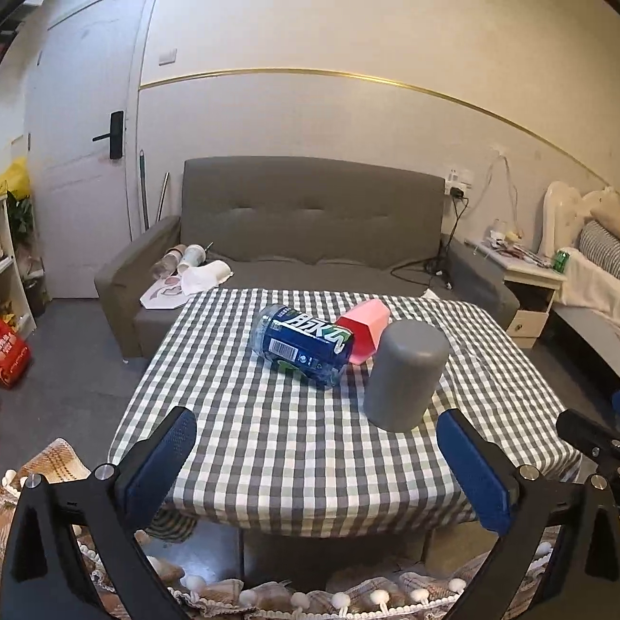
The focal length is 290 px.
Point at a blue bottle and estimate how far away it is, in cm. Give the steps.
Pixel: (288, 336)
Endpoints: (291, 368), (311, 316)
Size in pixels = √((311 − 291)² + (368 − 316)²) = 56 px
Real size ≈ 6.4 cm
Depth = focal length × real size ÷ size in pixels = 290 × 6.4 ÷ 56 = 33.1 cm
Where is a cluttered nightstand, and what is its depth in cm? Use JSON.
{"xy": [526, 325], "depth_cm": 125.3}
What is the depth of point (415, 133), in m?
1.080
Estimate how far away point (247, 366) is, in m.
0.360
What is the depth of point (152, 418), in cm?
26.8
